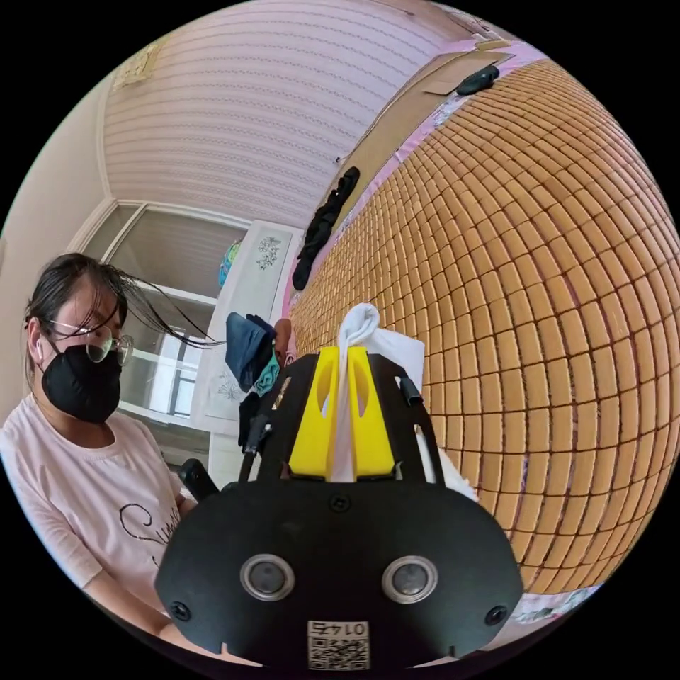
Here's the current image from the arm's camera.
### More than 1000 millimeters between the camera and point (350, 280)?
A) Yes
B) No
B)

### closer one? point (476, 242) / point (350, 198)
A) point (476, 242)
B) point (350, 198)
A)

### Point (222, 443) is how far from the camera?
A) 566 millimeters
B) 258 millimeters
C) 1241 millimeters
C)

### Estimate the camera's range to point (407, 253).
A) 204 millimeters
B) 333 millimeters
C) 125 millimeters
B)

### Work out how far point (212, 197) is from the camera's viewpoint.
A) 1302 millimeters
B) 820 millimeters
A)

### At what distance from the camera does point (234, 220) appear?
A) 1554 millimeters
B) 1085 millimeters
A)

